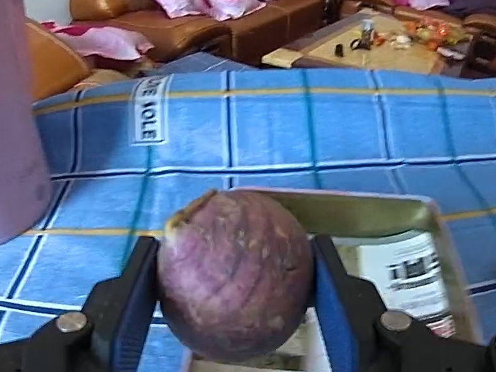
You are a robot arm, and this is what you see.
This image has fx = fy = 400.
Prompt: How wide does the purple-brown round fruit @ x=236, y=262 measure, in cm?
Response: around 4.0 cm

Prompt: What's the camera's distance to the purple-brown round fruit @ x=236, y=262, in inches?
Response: around 3.6 in

